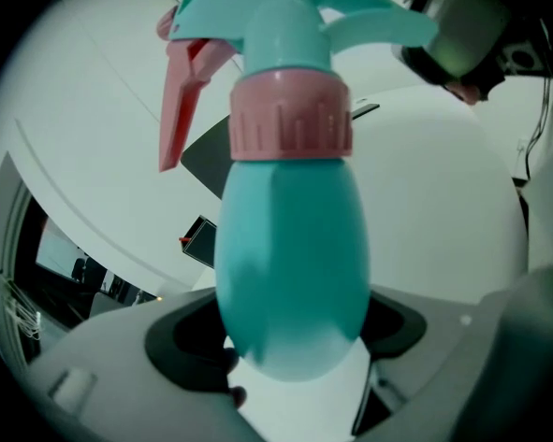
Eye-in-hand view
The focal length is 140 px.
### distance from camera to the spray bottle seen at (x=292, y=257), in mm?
52 mm

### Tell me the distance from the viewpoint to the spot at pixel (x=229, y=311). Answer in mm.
67 mm

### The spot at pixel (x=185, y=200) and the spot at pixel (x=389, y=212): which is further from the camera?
the spot at pixel (x=185, y=200)

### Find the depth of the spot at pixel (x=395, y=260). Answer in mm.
137 mm

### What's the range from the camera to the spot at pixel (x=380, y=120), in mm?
328 mm

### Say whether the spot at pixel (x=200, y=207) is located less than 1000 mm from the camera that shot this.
yep

